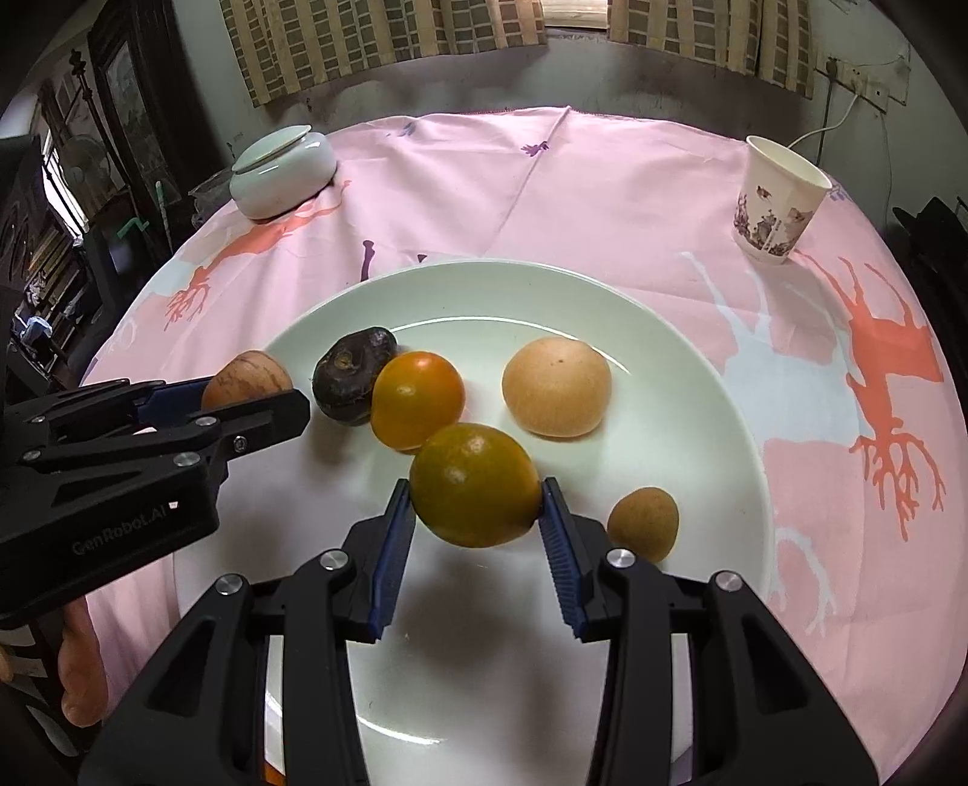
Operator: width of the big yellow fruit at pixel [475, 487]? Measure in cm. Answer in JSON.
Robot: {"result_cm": 3.8}
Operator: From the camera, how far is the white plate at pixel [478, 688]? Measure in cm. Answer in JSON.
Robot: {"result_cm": 10.8}
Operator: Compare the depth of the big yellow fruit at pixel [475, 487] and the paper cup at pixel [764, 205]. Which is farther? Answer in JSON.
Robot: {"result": "paper cup"}
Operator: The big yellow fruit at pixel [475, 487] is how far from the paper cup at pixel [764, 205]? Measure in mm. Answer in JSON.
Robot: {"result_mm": 265}
